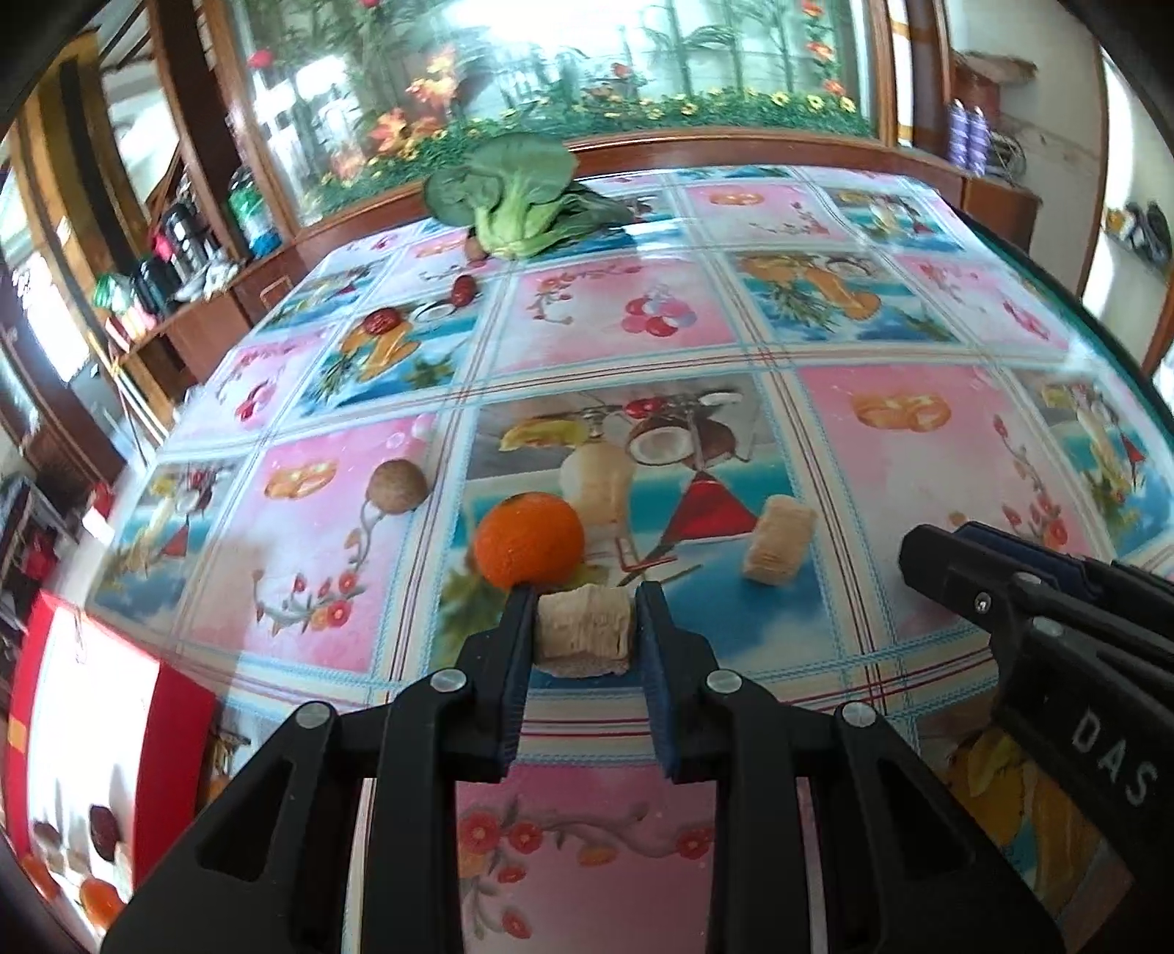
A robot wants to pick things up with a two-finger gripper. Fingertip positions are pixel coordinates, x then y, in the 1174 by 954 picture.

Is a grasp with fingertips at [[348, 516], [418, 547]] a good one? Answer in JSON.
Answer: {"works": false, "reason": "slips"}

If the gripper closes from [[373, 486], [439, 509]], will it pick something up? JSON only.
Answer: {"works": true}

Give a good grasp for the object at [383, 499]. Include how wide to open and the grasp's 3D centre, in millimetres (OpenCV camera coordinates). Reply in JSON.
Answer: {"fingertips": [[352, 506], [462, 484]], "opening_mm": 51, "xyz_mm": [-71, 5, 170]}

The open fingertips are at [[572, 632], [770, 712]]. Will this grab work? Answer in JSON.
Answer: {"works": false, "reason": "misses"}

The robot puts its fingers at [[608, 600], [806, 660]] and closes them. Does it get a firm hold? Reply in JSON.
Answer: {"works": false, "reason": "misses"}

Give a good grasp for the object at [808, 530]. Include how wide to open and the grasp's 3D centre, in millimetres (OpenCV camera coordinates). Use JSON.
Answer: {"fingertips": [[718, 535], [829, 585]], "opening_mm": 38, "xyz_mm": [57, 23, 124]}

